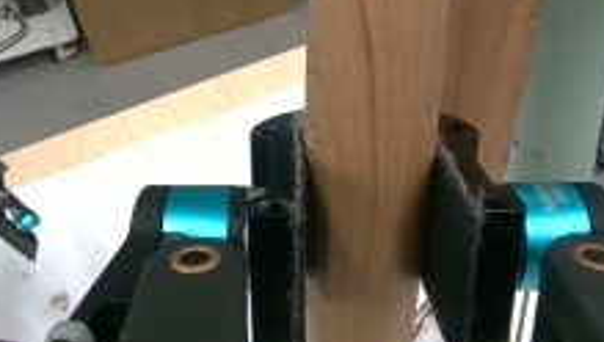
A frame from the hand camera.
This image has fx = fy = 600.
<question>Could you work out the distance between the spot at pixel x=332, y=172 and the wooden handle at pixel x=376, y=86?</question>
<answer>Around 1.5 centimetres</answer>
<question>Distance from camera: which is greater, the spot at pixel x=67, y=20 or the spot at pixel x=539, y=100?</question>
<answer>The spot at pixel x=67, y=20</answer>
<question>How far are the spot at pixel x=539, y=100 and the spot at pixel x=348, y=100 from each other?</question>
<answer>Around 8.8 centimetres</answer>
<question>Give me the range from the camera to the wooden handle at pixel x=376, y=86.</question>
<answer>Around 8.2 centimetres</answer>
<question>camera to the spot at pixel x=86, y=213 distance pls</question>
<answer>Around 60.8 centimetres</answer>
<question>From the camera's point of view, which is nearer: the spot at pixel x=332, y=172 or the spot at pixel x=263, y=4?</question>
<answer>The spot at pixel x=332, y=172</answer>
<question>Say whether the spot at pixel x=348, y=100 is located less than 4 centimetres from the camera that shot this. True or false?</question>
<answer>False</answer>
